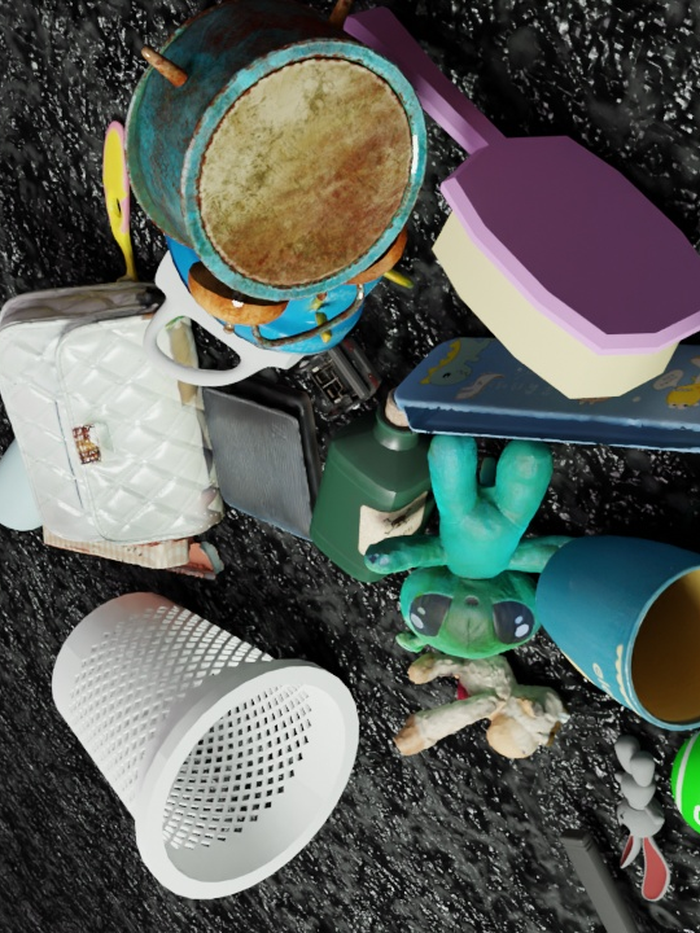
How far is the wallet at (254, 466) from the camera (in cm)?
82.1
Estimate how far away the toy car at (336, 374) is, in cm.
70.2
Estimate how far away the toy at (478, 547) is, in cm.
69.6
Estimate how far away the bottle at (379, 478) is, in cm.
71.5
